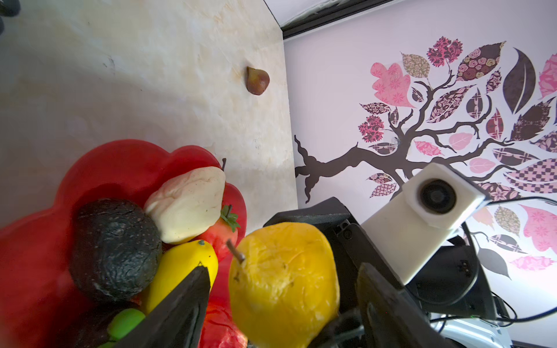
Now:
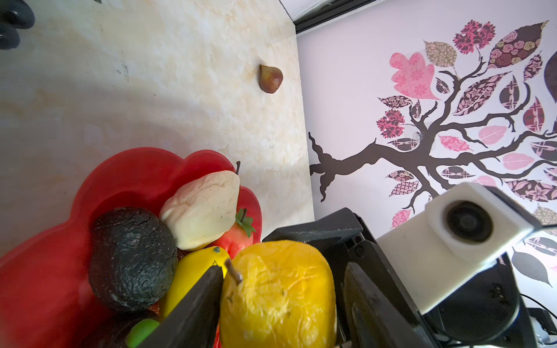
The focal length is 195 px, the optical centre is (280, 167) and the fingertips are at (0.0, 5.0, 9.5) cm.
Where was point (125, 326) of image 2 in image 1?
[107, 316]
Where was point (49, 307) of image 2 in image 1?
[28, 296]
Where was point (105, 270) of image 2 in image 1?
[87, 258]
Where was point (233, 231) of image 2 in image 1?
[218, 226]
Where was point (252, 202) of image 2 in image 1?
[237, 199]
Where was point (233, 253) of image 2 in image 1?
[218, 247]
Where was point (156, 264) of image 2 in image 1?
[140, 254]
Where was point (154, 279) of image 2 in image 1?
[138, 268]
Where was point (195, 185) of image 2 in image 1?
[181, 179]
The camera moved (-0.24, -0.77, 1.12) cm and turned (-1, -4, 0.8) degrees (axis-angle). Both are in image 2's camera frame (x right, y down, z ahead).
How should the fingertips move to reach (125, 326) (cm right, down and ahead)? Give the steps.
In image 1: (107, 316)
Lens distortion: small
With the camera's turn undone = (107, 316) rotated by (1, 4, -0.8) degrees = (134, 305)
Parallax in y = 305 - 326 = -21 px
Pixels from centre = 305 - 167 = 138 px
Depth = (focal length * move down - pixels from centre * move ahead) / parallax = (195 * (-0.77) - 138 * 1.12) / (-21) = (-150.15 - 154.56) / (-21) = -304.71 / (-21) = 14.5 cm
Right of the camera ≈ -11.6 cm
Down from the camera ≈ 11.2 cm
From the fingertips = (right, down, depth) - fingertips = (-11.6, 11.2, 14.5) - (0.0, 5.0, 9.5) = (-11.6, 6.2, 5.0) cm
Between the fingers? no
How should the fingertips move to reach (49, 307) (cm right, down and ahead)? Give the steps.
In image 1: (28, 296)
Lens distortion: small
With the camera's turn undone = (28, 296) rotated by (1, 4, -0.8) degrees = (65, 284)
Parallax in y = 284 - 307 = -23 px
Pixels from centre = 284 - 167 = 117 px
Depth = (focal length * move down - pixels from centre * move ahead) / parallax = (195 * (-0.77) - 117 * 1.12) / (-23) = (-150.15 - 131.04) / (-23) = -281.19 / (-23) = 12.2 cm
Right of the camera ≈ -14.5 cm
Down from the camera ≈ 8.3 cm
From the fingertips = (right, down, depth) - fingertips = (-14.5, 8.3, 12.2) - (0.0, 5.0, 9.5) = (-14.5, 3.3, 2.7) cm
Between the fingers? no
